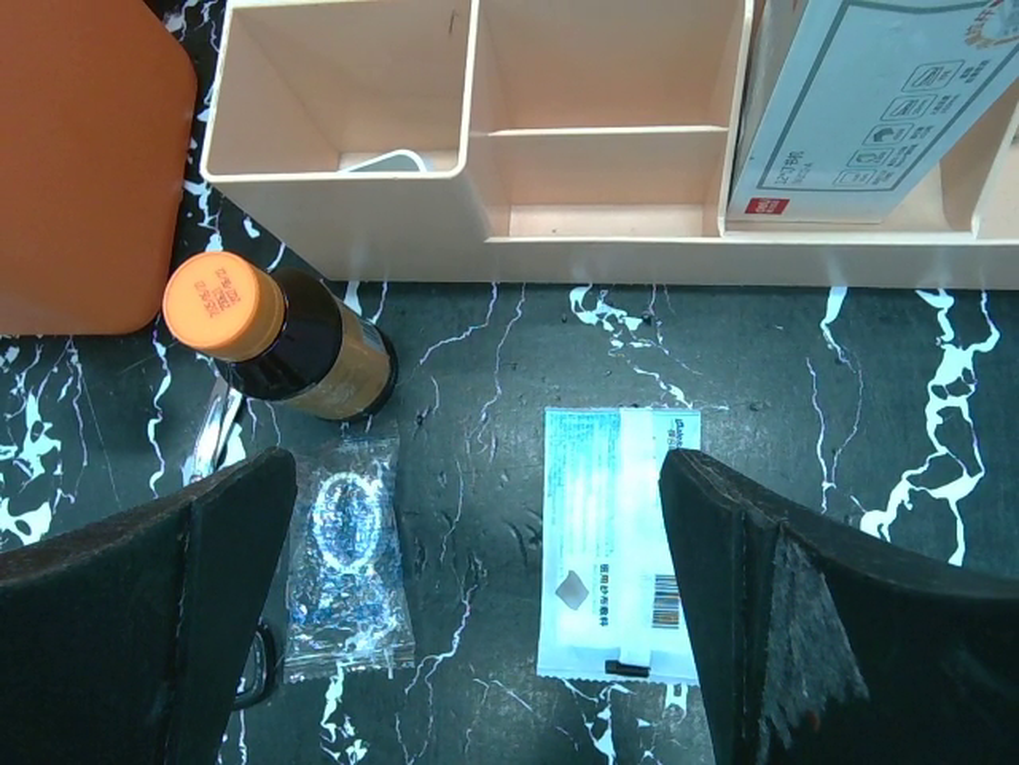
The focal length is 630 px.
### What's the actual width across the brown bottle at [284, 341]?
Approx. 0.043 m

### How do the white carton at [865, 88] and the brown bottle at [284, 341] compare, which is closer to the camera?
The white carton

